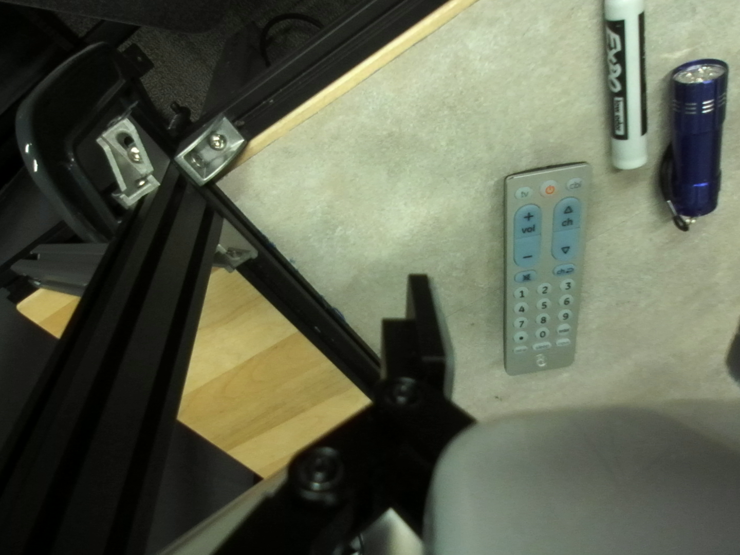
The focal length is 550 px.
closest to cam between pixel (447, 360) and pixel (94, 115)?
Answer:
pixel (447, 360)
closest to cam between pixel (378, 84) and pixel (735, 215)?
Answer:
pixel (378, 84)
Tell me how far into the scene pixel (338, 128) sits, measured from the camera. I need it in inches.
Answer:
11.5 in
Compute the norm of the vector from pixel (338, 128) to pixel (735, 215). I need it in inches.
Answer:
10.4 in
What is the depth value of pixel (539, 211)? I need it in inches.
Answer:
12.4 in
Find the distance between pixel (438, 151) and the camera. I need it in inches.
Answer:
12.1 in
